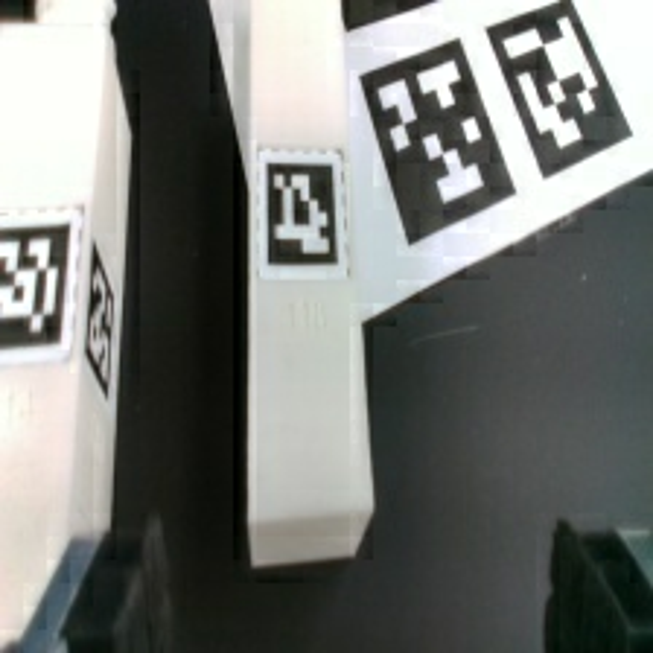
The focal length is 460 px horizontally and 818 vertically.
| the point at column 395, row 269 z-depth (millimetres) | 166 |
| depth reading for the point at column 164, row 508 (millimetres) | 136 |
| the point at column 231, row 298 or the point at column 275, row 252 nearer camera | point at column 275, row 252 |
